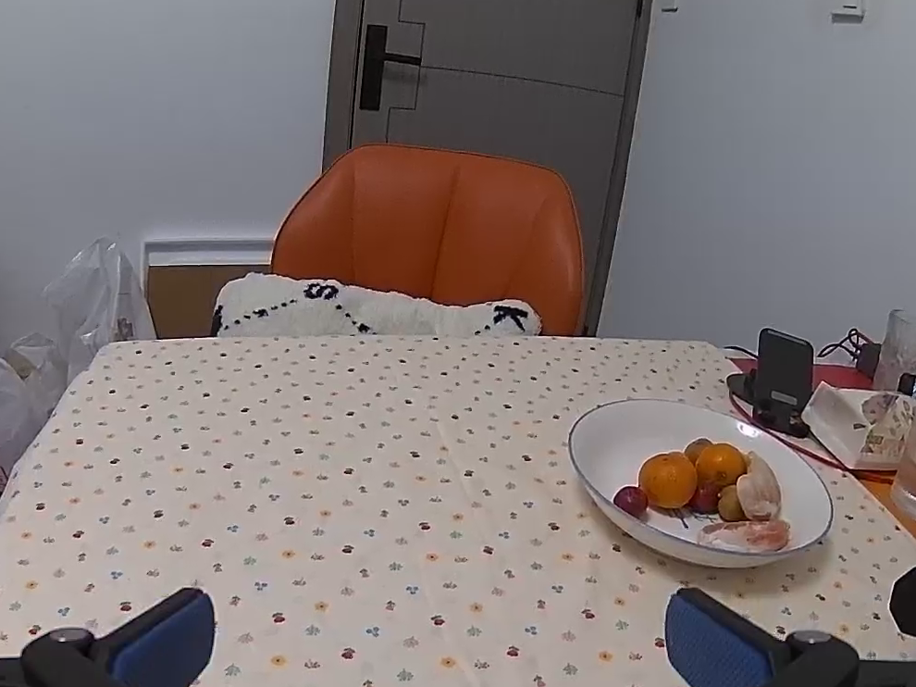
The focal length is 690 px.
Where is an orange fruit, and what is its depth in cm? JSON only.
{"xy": [668, 478], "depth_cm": 46.7}
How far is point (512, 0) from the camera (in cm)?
160.6
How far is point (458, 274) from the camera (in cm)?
103.6
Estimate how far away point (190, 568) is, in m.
0.39
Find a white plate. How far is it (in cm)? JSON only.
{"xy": [616, 436], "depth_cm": 53.4}
